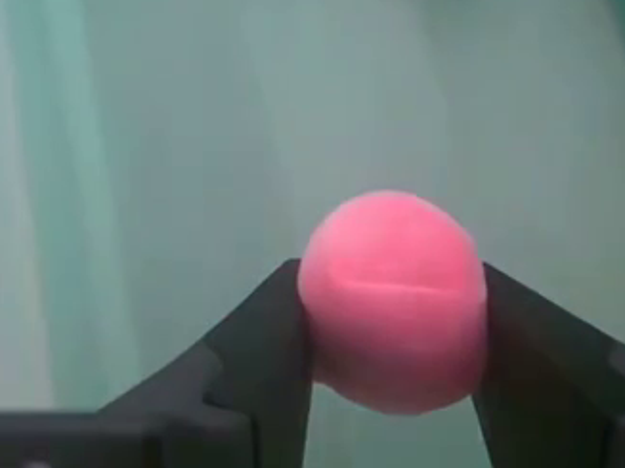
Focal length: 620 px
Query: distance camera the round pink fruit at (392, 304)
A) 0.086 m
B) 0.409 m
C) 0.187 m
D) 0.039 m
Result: A)
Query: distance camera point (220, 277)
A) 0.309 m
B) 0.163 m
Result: B)
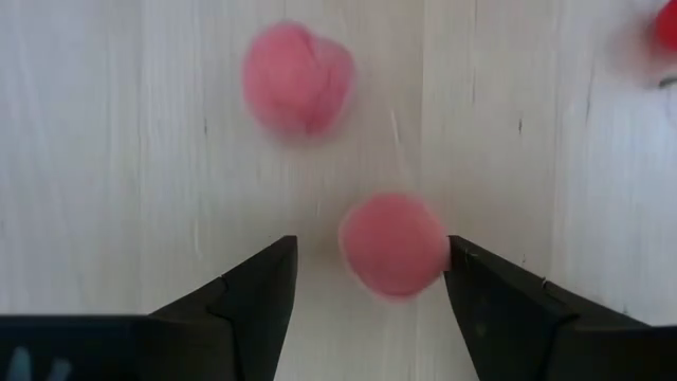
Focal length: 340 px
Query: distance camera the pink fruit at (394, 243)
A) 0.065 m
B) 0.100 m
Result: B)
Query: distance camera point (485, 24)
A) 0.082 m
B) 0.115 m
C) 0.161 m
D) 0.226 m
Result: B)
